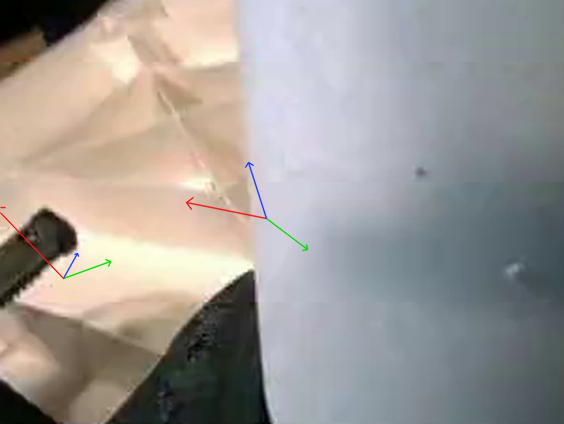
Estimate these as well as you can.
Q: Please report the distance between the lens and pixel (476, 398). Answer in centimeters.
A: 5.6 cm
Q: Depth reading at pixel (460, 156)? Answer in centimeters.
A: 4.8 cm
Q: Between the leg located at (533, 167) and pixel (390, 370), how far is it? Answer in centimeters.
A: 2.0 cm
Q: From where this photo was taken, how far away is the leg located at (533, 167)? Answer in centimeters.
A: 4.7 cm
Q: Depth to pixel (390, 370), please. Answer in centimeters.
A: 5.7 cm
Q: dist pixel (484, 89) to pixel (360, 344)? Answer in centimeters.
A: 2.3 cm
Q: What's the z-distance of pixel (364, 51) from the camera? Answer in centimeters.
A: 4.9 cm
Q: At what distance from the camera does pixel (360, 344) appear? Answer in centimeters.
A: 5.8 cm
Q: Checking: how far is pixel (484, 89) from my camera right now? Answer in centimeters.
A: 4.6 cm
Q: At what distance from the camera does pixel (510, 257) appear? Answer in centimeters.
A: 5.0 cm
